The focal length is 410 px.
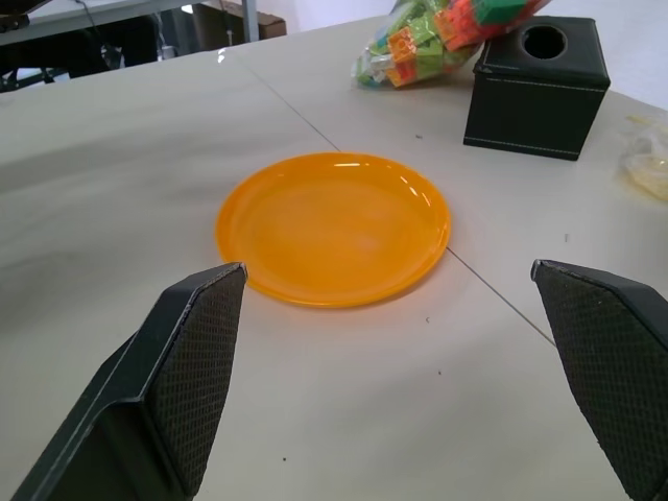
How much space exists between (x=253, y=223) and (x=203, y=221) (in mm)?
47

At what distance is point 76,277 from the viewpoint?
323 millimetres

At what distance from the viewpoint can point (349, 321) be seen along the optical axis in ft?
0.952

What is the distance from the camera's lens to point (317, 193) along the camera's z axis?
400 mm

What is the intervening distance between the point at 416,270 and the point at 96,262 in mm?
259

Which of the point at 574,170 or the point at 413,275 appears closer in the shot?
the point at 413,275

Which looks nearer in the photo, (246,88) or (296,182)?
(296,182)

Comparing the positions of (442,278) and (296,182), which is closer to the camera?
(442,278)

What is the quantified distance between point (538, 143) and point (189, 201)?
37.1 cm

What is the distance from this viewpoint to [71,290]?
0.313 m

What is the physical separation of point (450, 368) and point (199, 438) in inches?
8.65

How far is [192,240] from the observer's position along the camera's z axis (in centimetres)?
35.3

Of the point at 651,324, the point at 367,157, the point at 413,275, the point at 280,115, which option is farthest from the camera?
the point at 280,115

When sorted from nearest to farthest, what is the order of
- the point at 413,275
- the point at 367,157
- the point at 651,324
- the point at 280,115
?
1. the point at 651,324
2. the point at 413,275
3. the point at 367,157
4. the point at 280,115

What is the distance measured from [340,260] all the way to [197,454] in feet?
0.866

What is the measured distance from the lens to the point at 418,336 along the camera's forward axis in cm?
28.1

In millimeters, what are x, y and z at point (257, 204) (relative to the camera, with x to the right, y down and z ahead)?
(-67, -43, 387)

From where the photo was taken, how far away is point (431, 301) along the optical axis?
0.304 metres

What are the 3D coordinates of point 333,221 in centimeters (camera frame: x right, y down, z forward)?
(0.4, -2.6, 37.0)

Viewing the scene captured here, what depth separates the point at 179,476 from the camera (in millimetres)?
66

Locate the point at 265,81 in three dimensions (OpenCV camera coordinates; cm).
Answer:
(-9.6, -25.6, 62.1)

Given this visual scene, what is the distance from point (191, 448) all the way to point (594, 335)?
0.254ft

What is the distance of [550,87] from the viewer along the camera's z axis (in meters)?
0.409
